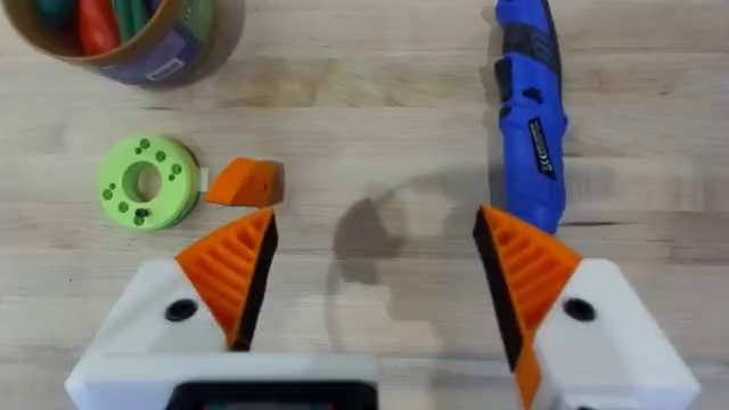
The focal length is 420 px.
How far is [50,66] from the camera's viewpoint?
40.9 centimetres

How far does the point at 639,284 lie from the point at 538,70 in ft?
0.671

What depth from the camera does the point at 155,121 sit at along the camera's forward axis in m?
0.399

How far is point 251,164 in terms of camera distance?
333 millimetres

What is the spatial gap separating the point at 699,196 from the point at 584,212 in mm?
98

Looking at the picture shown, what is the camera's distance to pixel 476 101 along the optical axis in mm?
377

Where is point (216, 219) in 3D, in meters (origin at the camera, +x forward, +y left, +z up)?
(0.390, 0.143, -0.019)

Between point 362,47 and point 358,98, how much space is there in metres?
0.048

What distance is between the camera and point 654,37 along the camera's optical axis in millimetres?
368

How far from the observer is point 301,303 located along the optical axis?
1.252ft

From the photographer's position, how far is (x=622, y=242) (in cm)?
36.3

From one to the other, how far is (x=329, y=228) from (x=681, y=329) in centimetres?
31.6

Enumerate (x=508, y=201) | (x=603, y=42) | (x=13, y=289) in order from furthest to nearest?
1. (x=13, y=289)
2. (x=603, y=42)
3. (x=508, y=201)

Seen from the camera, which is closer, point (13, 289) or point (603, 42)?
point (603, 42)

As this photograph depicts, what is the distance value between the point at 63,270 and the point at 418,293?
340 mm

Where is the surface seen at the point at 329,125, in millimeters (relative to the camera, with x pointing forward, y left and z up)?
(386, 37, 68)

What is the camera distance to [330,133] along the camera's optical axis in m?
0.386

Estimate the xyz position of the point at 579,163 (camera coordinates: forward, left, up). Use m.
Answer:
(0.368, -0.185, 0.031)

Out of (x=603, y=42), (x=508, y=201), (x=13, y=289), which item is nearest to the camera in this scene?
(x=508, y=201)

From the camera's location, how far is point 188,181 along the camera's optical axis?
1.228ft

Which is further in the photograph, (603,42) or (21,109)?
(21,109)

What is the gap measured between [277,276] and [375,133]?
159 mm

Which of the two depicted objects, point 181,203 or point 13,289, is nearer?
point 181,203
